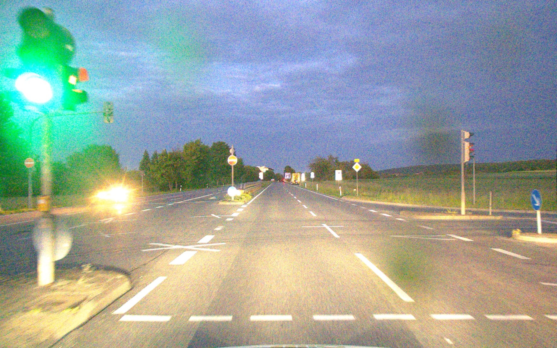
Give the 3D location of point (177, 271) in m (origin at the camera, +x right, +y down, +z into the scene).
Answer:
(-1.77, 1.60, 7.86)

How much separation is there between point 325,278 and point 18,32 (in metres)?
5.25

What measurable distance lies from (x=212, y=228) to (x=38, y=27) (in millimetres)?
9854

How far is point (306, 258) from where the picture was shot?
9262mm

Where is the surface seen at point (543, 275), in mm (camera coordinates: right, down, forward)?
(4495, 1711, 8079)

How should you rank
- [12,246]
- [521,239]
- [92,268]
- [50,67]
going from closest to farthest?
[50,67] → [92,268] → [12,246] → [521,239]

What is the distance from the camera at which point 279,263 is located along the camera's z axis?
29.1ft

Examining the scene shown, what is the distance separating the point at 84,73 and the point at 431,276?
5.95 metres

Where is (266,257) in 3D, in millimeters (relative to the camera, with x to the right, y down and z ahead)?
(-333, 1662, 9465)

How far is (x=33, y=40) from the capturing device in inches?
228

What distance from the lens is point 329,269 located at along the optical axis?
26.9ft

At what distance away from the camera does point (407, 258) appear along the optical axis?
9440 millimetres

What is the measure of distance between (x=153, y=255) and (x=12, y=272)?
2525mm

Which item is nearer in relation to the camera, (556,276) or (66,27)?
(66,27)

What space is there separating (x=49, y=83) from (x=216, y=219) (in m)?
13.0

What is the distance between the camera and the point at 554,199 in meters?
27.5

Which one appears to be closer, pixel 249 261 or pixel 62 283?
pixel 62 283

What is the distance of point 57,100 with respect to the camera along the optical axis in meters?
6.09

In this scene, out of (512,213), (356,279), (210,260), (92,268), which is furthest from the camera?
(512,213)

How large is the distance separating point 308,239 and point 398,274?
4881 mm

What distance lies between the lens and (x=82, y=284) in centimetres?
617

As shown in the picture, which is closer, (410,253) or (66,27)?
(66,27)

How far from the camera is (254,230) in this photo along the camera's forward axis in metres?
14.6
